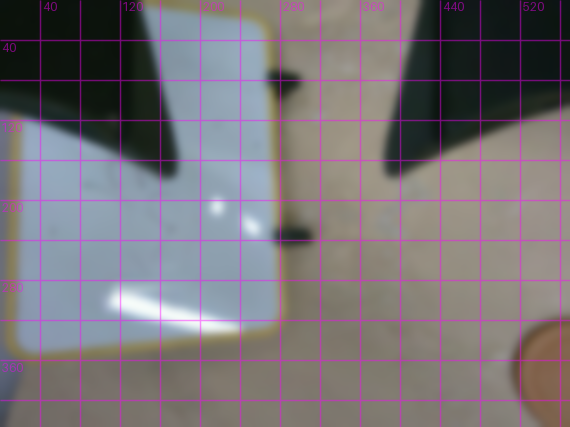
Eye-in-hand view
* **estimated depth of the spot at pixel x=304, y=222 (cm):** 34
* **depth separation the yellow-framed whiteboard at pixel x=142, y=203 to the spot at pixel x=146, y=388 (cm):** 9
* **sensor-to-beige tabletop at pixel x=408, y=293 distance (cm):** 31
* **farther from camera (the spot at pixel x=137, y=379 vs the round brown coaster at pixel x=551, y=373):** spot at pixel x=137, y=379
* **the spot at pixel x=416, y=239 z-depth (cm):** 31
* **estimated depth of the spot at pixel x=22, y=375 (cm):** 44
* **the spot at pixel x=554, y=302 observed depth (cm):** 27
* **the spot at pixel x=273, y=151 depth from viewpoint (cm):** 32
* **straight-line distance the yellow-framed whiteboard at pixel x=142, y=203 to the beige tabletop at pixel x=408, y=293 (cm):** 24
